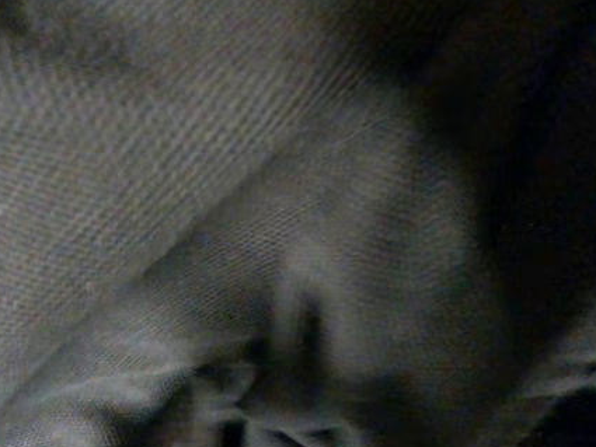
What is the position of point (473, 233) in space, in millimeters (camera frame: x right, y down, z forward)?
(35, 2, 92)

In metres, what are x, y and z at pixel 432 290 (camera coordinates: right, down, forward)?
(0.029, 0.014, 0.096)

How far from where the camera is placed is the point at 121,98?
7.7cm

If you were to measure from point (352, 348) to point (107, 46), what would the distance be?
77 millimetres

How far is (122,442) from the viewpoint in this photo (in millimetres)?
113

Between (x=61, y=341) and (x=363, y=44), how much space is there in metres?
0.09

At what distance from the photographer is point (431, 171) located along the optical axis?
8.6cm

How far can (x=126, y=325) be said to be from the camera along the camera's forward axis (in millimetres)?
98

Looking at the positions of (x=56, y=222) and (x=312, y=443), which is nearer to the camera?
(x=56, y=222)

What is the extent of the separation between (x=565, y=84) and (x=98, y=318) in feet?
0.34

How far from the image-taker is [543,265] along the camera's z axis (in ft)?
0.32

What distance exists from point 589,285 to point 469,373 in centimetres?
3.2

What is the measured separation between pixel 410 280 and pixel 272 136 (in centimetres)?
4.1

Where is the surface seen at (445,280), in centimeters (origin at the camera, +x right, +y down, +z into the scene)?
(3.1, 1.2, 9.5)

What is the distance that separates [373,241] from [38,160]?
6.4 cm

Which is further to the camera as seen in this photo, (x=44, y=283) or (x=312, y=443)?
(x=312, y=443)

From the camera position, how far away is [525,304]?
9.9 centimetres

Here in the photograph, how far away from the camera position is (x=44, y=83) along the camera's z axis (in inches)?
2.94

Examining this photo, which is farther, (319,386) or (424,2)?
(319,386)

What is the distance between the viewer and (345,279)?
9.6 cm

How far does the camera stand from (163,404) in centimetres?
11.1
